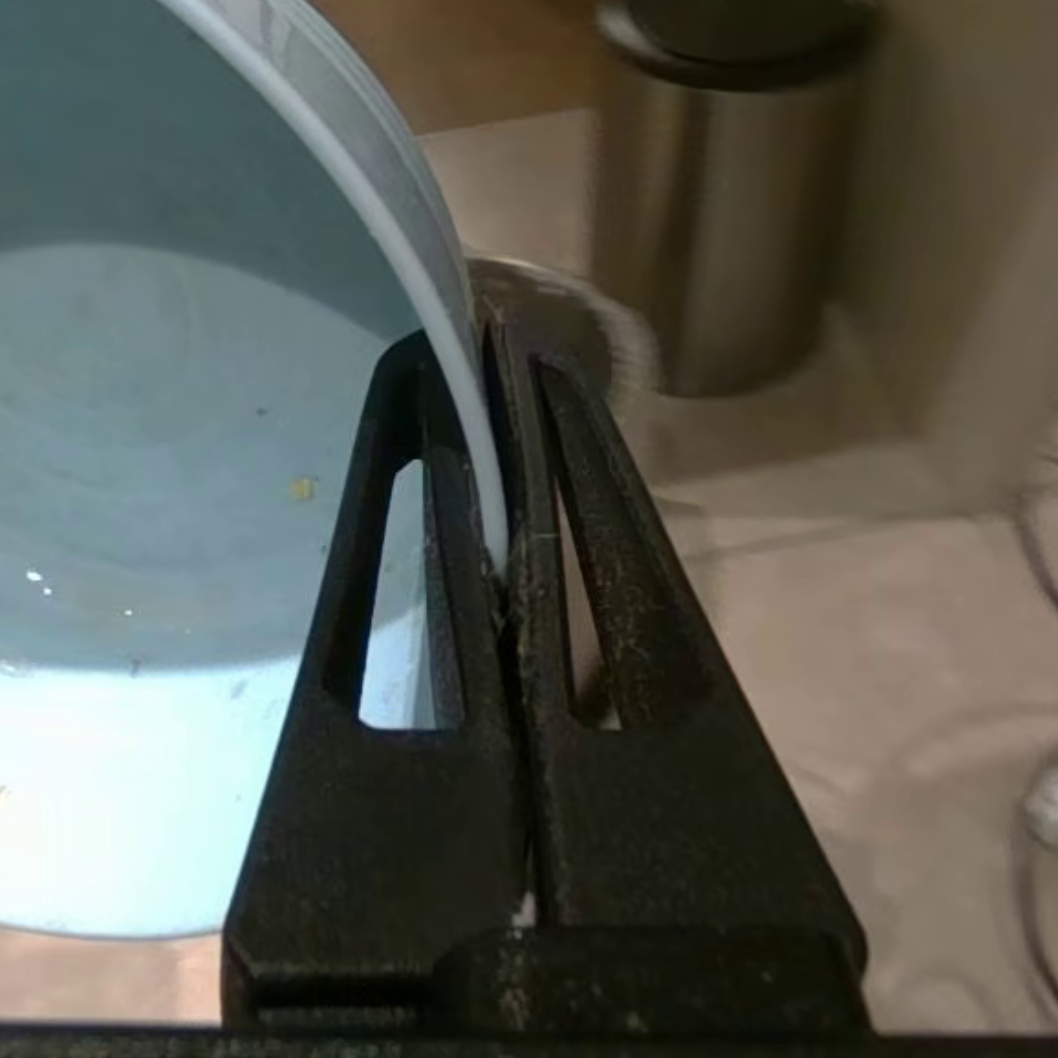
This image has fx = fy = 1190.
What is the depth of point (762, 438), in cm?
98.7
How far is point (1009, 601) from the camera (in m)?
0.862
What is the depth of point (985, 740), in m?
0.794
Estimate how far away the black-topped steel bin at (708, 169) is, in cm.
88.9
